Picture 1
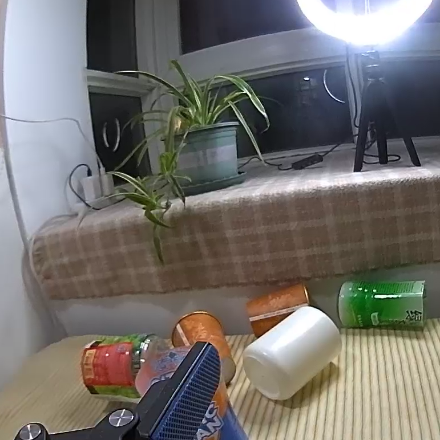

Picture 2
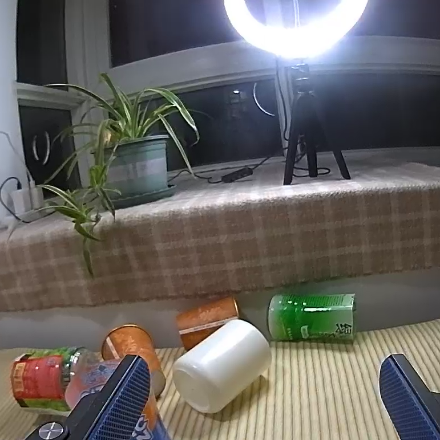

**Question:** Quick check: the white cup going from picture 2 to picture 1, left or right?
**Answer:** right

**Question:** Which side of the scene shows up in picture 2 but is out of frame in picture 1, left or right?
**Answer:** right

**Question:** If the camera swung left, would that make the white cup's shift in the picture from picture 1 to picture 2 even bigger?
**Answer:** no

